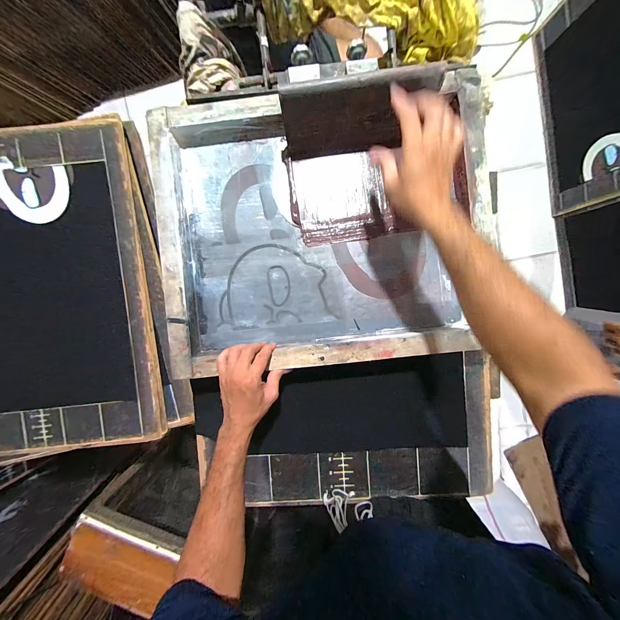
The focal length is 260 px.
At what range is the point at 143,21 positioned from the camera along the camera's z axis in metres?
1.00

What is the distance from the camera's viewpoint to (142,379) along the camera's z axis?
2.197 feet

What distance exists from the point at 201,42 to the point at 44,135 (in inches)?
17.91

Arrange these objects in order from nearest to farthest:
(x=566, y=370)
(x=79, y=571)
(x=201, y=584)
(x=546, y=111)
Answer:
(x=566, y=370), (x=201, y=584), (x=79, y=571), (x=546, y=111)

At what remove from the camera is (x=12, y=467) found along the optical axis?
3.528 ft

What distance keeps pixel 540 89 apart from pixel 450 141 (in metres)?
1.41

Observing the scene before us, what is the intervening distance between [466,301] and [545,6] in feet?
5.76

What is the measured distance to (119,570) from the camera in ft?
2.49

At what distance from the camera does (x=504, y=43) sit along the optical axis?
1.19m

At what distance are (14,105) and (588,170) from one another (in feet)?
7.95

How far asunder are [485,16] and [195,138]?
60.31 inches

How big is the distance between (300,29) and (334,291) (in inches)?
19.71

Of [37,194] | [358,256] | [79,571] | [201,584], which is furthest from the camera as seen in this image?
[79,571]

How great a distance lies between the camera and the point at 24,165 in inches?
25.83

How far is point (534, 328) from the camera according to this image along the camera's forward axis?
274mm

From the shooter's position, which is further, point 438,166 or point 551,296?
point 551,296

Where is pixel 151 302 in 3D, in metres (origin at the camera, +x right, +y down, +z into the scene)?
(-0.405, -0.019, 0.674)

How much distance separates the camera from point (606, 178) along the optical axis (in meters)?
0.99

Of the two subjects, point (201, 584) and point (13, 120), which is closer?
point (201, 584)

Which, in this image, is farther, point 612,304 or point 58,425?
point 612,304

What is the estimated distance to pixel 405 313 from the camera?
49.4 cm

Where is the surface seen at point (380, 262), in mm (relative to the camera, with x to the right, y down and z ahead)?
(132, -89, 494)

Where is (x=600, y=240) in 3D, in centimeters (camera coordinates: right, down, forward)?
(115.3, -27.7, 105.0)
